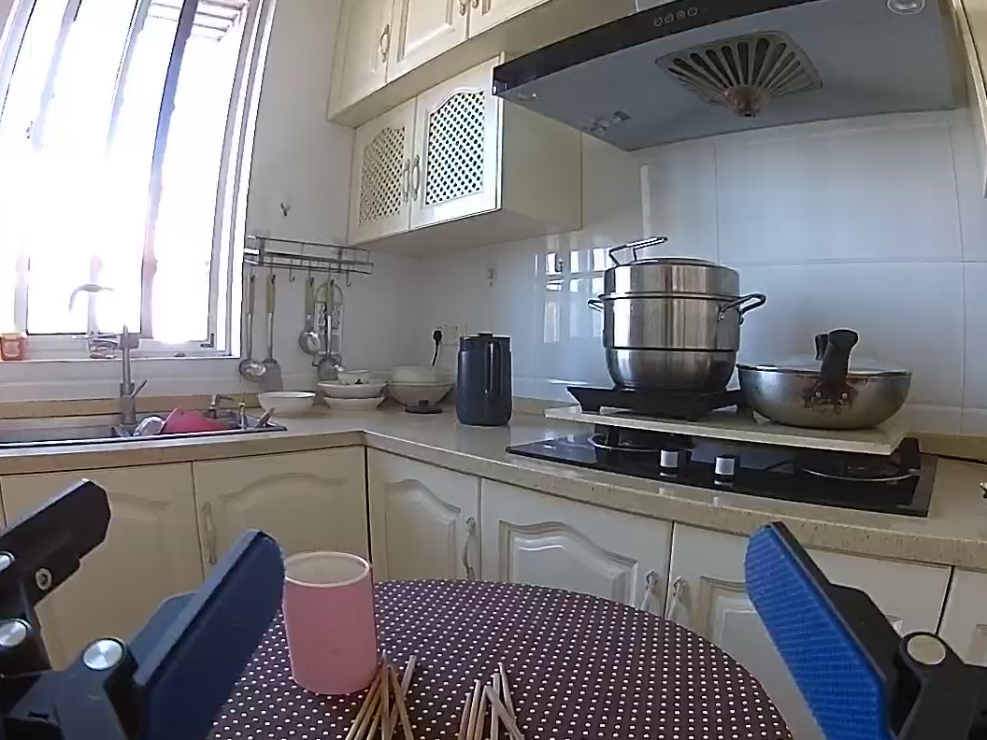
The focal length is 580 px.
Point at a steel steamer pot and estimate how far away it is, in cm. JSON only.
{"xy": [675, 315], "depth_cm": 100.0}
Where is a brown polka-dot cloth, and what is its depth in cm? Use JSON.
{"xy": [659, 737], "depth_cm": 36.7}
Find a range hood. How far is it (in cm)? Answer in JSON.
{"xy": [830, 41], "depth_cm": 76.5}
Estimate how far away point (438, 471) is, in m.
1.131
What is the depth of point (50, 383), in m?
1.192
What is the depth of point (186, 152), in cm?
152.9
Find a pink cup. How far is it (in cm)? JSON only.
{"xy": [326, 590], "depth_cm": 41.3}
